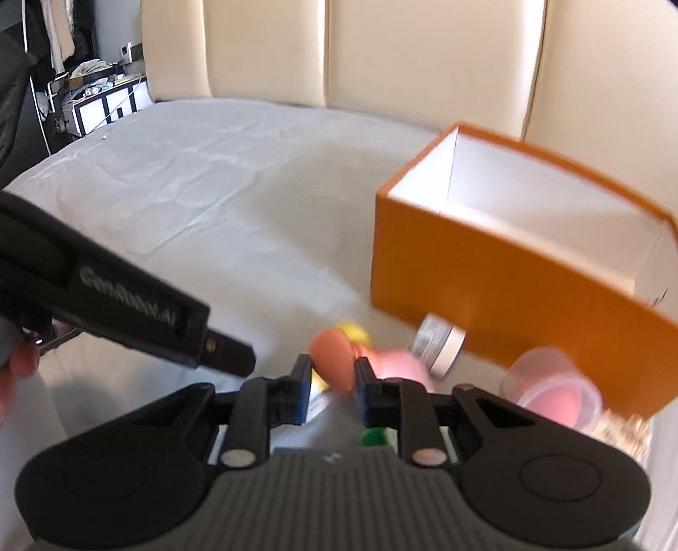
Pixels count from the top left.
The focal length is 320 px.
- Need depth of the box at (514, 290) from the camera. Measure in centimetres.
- About 19.4cm.
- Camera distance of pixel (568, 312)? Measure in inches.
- About 6.9in.
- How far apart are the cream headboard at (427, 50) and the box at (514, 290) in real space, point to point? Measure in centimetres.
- About 56.6cm.
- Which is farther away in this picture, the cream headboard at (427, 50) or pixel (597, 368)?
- The cream headboard at (427, 50).
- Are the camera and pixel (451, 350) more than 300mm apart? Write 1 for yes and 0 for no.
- 0
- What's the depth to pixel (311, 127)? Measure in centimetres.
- About 64.2cm.
